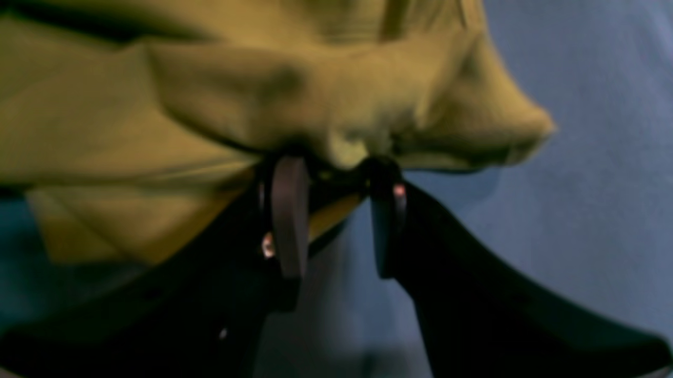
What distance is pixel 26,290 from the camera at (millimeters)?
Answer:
Around 128 mm.
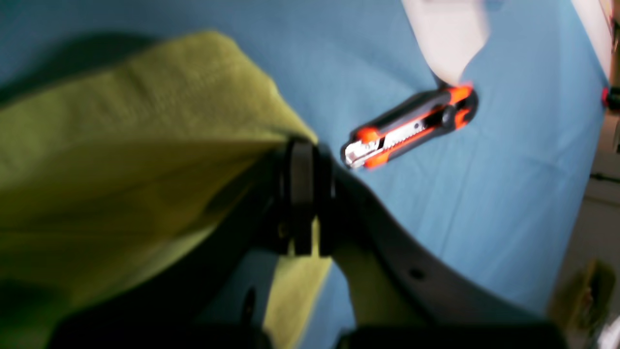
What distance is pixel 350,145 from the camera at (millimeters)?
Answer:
Around 190 mm.
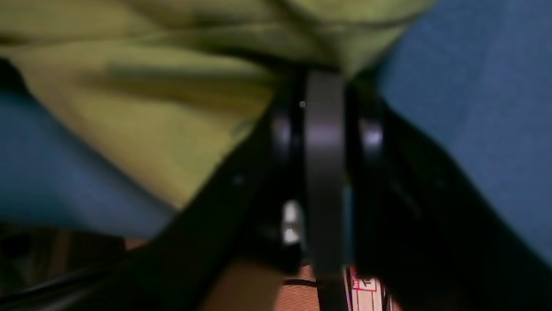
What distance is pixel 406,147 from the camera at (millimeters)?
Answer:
Around 88 mm.
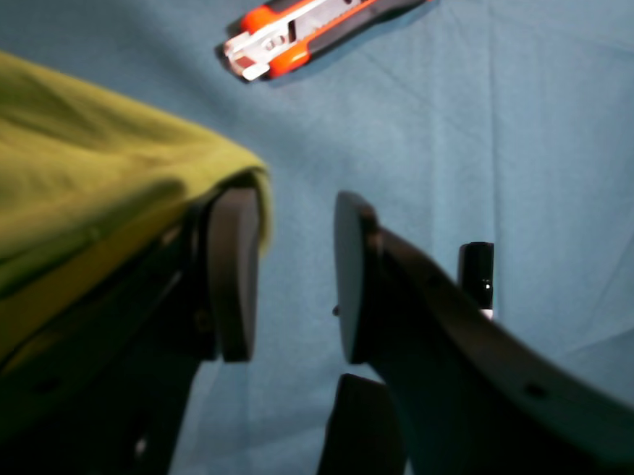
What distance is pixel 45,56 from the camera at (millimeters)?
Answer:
Around 142 mm.
